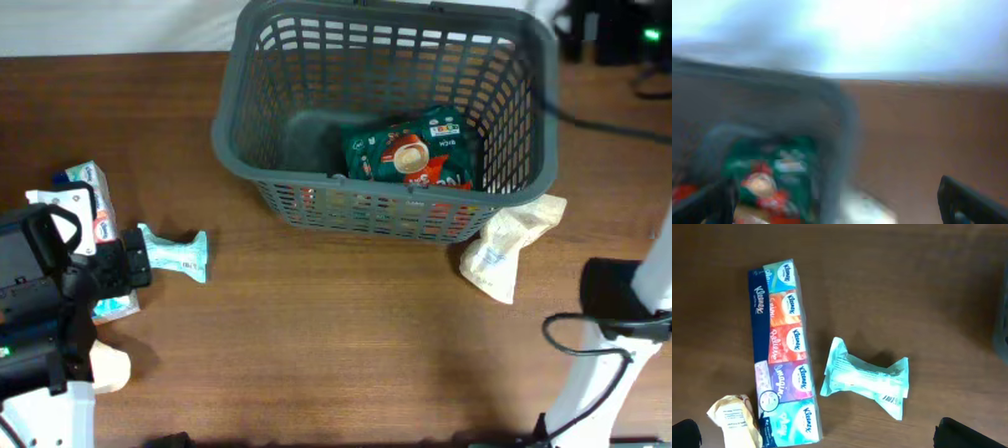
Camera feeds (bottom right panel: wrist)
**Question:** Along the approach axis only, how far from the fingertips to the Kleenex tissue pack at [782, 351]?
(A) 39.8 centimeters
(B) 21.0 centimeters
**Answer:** (B) 21.0 centimeters

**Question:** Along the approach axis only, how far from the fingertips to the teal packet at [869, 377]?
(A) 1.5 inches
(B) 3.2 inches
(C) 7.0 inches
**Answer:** (C) 7.0 inches

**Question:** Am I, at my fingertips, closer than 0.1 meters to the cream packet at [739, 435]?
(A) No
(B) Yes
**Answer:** (A) No

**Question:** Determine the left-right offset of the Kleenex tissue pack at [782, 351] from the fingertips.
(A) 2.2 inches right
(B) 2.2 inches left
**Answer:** (B) 2.2 inches left

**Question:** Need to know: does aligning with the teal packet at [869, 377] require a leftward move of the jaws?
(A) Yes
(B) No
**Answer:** (B) No

